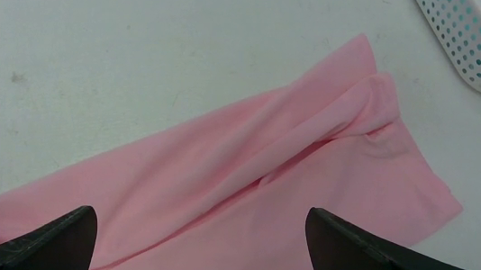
Are my fingertips within 43cm of the pinched pink cloth @ column 201, row 202? (Y/N)
Y

tcp to the basket @ column 456, row 9 along the approach axis, how far
Counting only the direction the gripper points, the basket @ column 456, row 9 is ahead of the jaw tips by 25.2cm.

How far should you strafe to line up with the basket @ column 456, row 9?
The side-to-side move that centers the gripper on the basket @ column 456, row 9 is 25.0cm to the right.

